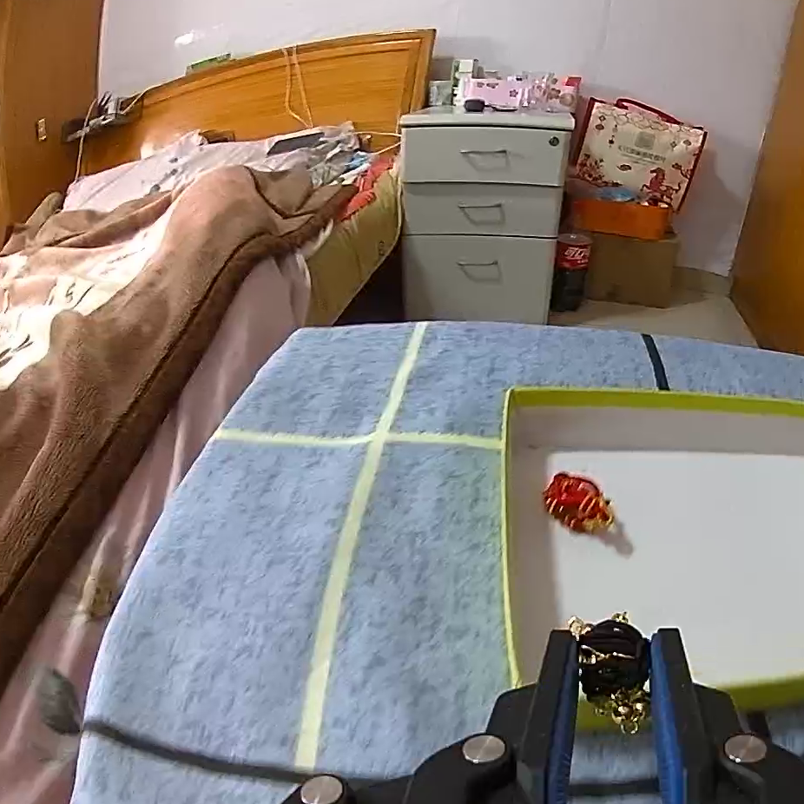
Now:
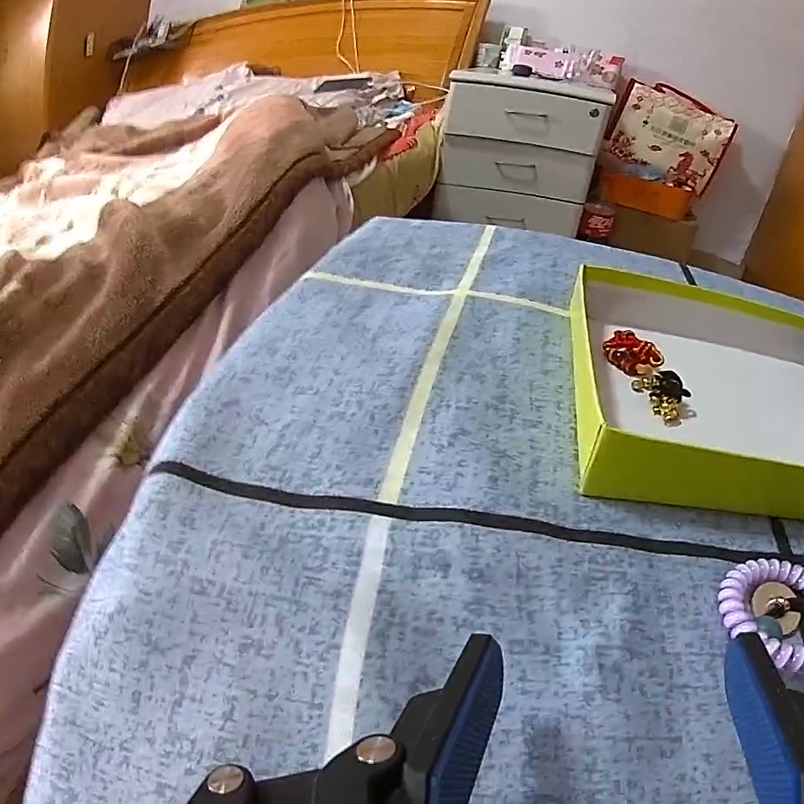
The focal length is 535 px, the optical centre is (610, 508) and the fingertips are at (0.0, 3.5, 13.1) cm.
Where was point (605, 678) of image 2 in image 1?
out of view
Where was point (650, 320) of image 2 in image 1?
[604, 438]
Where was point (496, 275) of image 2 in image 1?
[422, 399]
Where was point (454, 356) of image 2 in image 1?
[367, 543]
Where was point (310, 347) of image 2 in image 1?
[217, 547]
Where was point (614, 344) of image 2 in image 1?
[554, 495]
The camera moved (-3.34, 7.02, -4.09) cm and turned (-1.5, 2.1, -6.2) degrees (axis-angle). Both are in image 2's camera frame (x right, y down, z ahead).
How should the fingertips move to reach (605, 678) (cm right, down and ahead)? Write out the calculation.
Match in image 1: out of view, so can't triangulate
Depth by eye ≈ 15.5 cm
Right of the camera ≈ -0.2 cm
Down from the camera ≈ 5.1 cm
Offset = (right, down, depth) - fingertips = (-0.2, 5.1, 15.5) - (0.0, 3.5, 13.1) = (-0.2, 1.6, 2.4) cm
Between the fingers? no
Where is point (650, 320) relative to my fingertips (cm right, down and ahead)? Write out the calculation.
Match in image 1: (604, 438)
Lens distortion: too large to triangulate
Depth by eye ≈ 30.4 cm
Right of the camera ≈ 2.4 cm
Down from the camera ≈ -11.1 cm
Offset = (right, down, depth) - fingertips = (2.4, -11.1, 30.4) - (0.0, 3.5, 13.1) = (2.4, -14.6, 17.3) cm
Between the fingers? no
